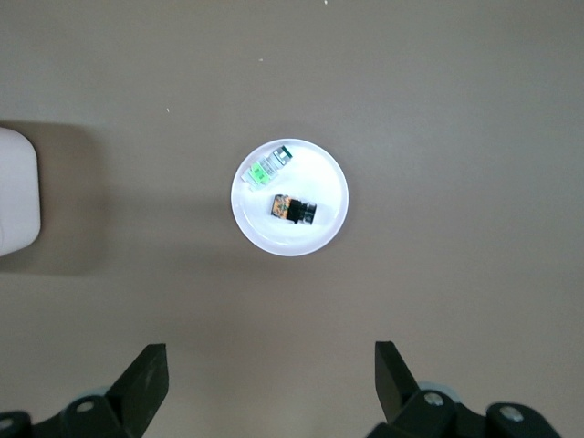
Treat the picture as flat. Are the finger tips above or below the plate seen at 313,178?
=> below
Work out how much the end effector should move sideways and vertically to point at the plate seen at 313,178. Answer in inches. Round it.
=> right by 2, up by 3
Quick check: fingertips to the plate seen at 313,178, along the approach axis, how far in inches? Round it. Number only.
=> 16
